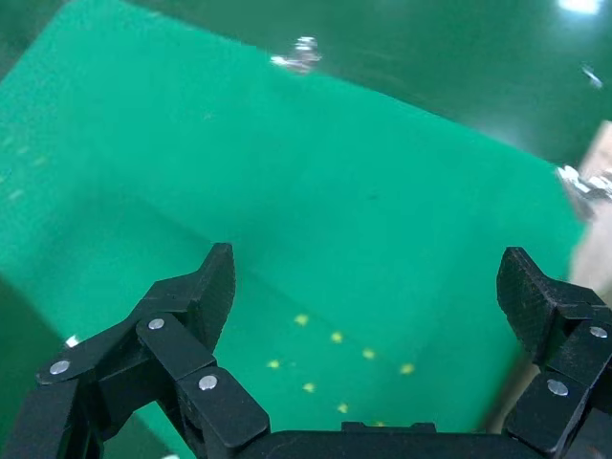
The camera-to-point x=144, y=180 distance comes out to 0.785 m.
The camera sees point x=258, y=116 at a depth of 0.715 m.
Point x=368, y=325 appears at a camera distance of 0.549 m.
